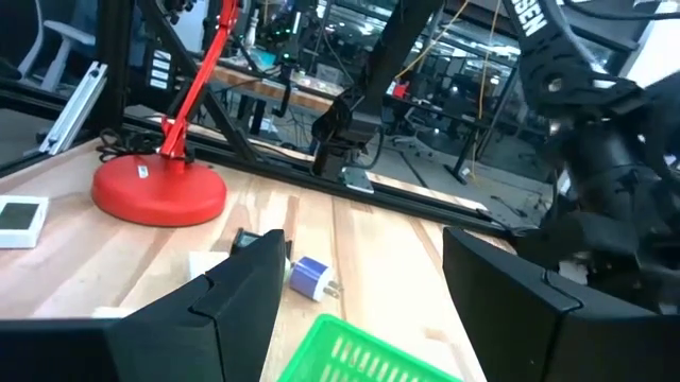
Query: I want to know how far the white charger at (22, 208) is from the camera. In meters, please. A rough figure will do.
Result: 0.31 meters
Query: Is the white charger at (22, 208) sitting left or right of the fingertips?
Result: Left
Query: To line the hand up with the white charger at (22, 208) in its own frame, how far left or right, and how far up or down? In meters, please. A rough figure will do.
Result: Left by 0.30 meters and down by 0.07 meters
